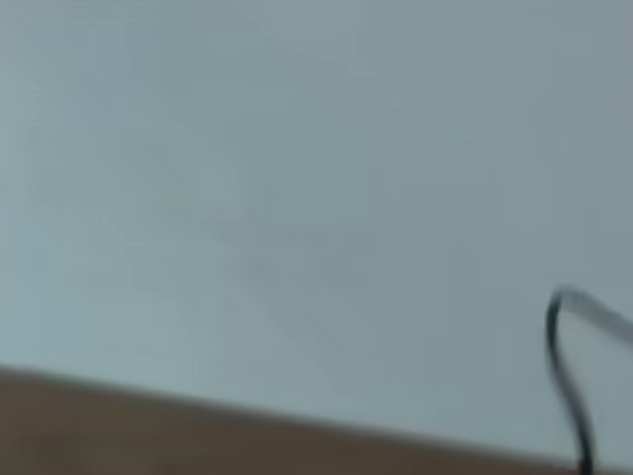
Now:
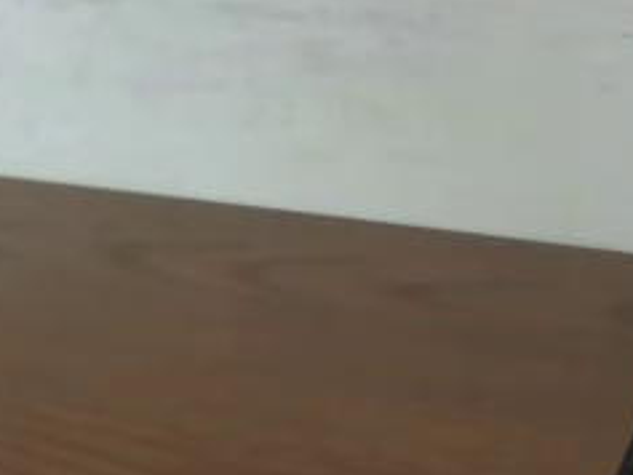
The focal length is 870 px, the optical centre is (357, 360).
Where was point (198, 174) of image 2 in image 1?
[126, 365]
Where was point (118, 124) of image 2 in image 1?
[51, 314]
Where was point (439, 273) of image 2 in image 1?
out of view
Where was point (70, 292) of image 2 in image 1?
out of view
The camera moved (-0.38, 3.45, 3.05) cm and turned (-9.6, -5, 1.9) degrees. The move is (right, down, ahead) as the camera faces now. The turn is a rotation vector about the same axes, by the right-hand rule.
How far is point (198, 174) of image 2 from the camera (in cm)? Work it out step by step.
In image 1: (126, 365)
Lens distortion: small
Corrected for the turn = (126, 365) rotated by (9.6, 5, -1.9) degrees = (201, 226)
Disparity in y = 226 - 174 = 52 px
Pixels from centre = 226 - 360 = -134 px
Depth = (focal length · move down - pixels from centre · move ahead) / disparity = (870 · 3.45 - (-134) · 3.05) / 52 = (3001.5 - (-408.7)) / 52 = 3410.2 / 52 = 65.6 cm
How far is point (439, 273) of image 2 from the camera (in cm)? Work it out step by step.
In image 1: out of view, so can't triangulate
Depth ≈ 56.3 cm
